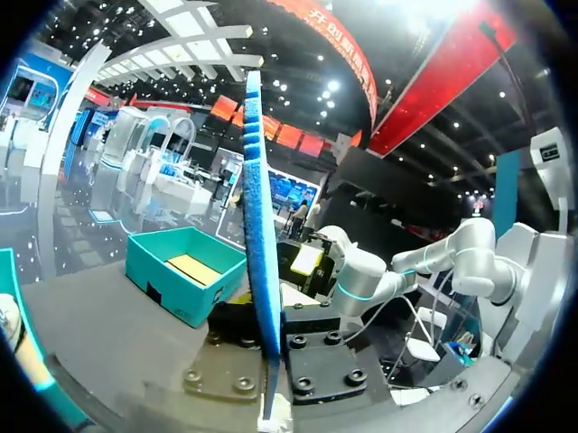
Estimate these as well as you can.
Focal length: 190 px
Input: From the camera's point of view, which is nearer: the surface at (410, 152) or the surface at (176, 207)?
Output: That's the surface at (176, 207).
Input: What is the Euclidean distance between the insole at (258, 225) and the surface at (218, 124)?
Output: Just about 7.74 metres.
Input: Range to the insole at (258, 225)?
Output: The camera is 0.06 metres from the insole at (258, 225).
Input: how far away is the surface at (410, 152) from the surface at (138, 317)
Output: I get 7.17 metres.
